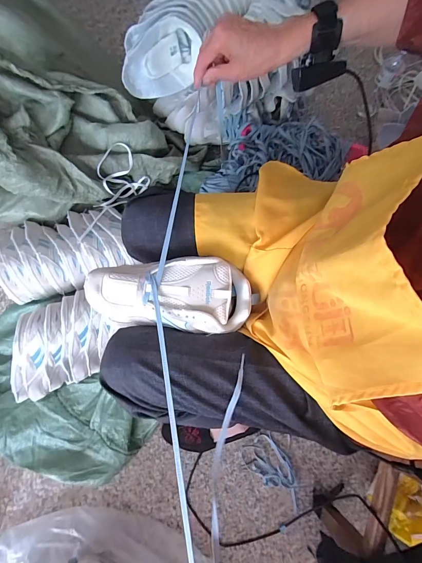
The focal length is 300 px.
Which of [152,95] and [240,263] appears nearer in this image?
[240,263]

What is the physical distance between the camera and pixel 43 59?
2.751 feet

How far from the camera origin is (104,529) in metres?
0.686

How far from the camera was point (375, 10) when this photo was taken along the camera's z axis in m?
0.366

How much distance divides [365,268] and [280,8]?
983 mm

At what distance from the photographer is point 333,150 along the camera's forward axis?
2.755 feet

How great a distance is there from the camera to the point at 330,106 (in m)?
1.052

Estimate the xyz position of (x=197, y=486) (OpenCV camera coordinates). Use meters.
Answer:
(-0.032, 0.502, 0.726)

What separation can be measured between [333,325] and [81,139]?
81.4cm

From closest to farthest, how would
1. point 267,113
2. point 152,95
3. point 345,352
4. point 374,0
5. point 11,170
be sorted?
point 345,352
point 374,0
point 11,170
point 152,95
point 267,113

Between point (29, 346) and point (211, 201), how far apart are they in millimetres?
530

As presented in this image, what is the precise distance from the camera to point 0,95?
0.684 meters

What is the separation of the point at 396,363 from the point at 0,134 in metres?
0.855

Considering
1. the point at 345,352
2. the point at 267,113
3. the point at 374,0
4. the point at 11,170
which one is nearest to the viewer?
the point at 345,352

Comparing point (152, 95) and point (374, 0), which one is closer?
point (374, 0)

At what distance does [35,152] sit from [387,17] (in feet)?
2.431

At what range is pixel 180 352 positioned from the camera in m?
0.393

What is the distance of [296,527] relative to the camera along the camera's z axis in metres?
0.701

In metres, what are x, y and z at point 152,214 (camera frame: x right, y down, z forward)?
(-0.084, -0.096, 0.425)

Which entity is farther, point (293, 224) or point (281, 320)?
point (293, 224)

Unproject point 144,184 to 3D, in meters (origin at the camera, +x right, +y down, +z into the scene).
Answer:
(-0.196, -0.285, 0.871)

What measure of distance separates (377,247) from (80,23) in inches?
55.53

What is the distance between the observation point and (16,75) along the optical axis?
0.670 metres
